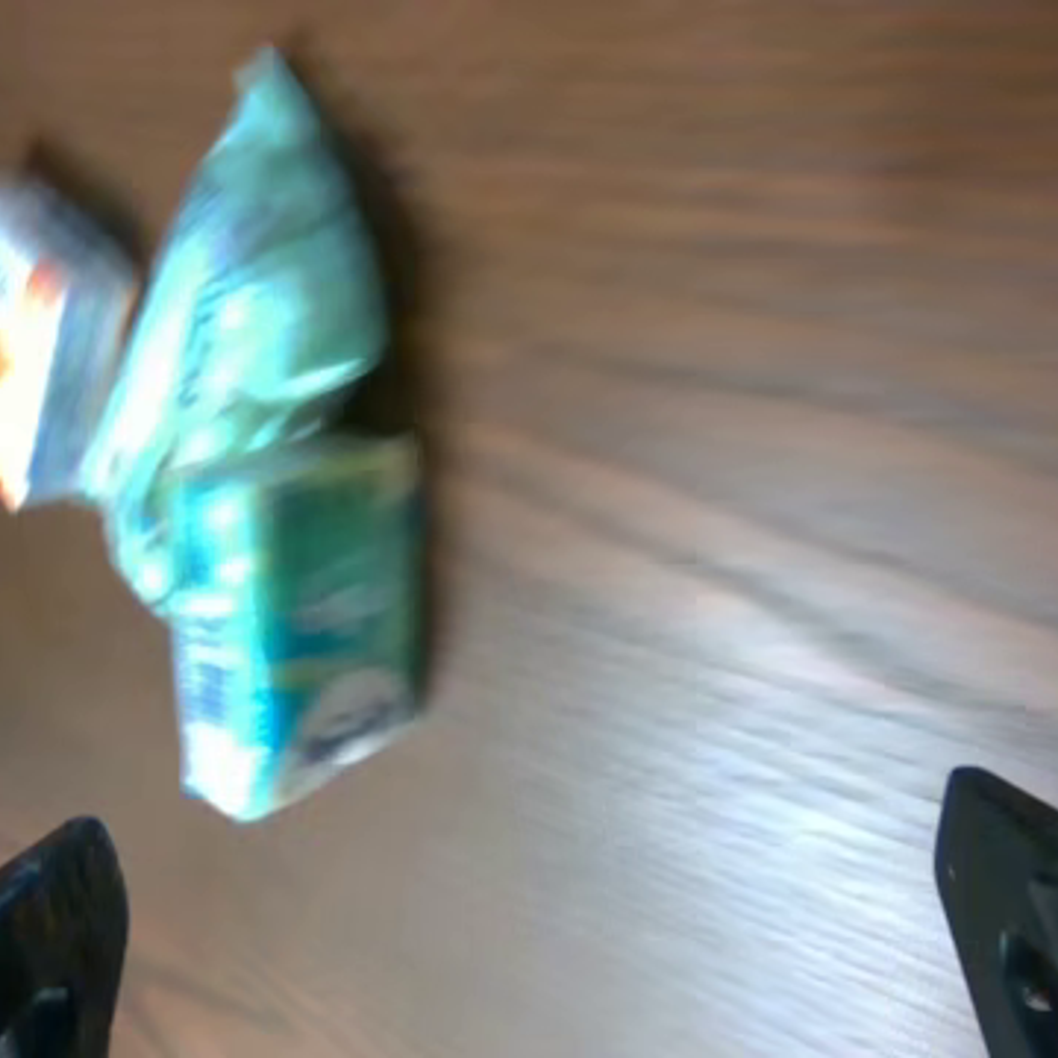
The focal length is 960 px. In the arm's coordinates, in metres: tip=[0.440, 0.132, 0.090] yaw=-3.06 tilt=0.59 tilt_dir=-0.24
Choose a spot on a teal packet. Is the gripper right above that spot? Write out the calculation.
Teal packet: at (295, 539)
Spot straight below the gripper: (790, 600)
Error right in the image ≈ -0.090 m
Error up in the image ≈ 0.007 m
Image right, in the arm's axes = (cos(yaw), sin(yaw)) = (cos(-3.06), sin(-3.06)) = (-0.997, -0.082)
Image up, in the arm's axes = (-sin(yaw), cos(yaw)) = (0.082, -0.997)
Move = error right × image right + error up × image up = -0.090 × (-0.997, -0.082) + 0.007 × (0.082, -0.997) = (0.090, 0.000) m
New position = tip + move = (0.440, 0.132) + (0.090, 0.000) = (0.530, 0.132) m
Distance to move = √(0.090² + 0.000²) = 0.090 m
Lined up (within 0.02 m)? 0.090 ≥ 0.02, so no
